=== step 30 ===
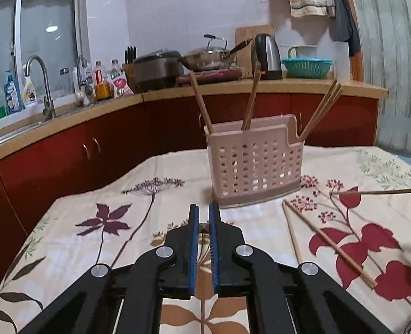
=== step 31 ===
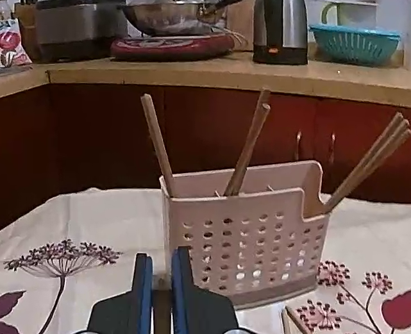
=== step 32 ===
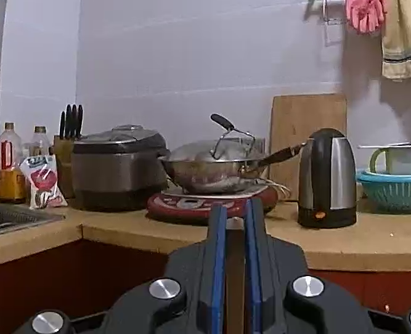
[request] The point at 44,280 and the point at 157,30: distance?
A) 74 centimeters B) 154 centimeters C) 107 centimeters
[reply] C
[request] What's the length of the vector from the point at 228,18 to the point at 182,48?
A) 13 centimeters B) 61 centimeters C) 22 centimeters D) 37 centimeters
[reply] C
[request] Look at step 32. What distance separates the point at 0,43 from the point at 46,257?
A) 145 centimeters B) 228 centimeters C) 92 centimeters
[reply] C
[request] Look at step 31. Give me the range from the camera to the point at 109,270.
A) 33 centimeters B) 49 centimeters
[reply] B
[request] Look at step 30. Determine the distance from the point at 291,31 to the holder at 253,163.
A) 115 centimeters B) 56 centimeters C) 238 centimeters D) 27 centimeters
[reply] A
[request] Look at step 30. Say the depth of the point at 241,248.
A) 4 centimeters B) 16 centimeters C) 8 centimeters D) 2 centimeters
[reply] C
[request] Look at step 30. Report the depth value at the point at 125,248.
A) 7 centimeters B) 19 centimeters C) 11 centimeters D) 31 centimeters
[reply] D
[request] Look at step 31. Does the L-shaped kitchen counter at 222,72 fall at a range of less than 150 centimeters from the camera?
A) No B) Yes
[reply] B
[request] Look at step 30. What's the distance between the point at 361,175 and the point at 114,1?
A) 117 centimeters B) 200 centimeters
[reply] B
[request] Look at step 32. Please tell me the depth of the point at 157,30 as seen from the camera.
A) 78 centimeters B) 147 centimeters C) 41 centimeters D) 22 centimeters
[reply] B
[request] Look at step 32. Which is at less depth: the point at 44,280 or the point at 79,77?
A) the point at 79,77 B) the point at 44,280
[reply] B
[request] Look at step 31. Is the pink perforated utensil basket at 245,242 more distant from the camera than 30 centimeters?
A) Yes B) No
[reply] A
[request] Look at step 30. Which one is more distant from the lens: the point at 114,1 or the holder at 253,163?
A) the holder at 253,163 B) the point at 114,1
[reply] B
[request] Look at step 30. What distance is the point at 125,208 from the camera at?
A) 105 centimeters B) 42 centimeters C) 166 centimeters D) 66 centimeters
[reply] B
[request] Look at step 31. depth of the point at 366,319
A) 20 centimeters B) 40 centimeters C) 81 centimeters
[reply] B
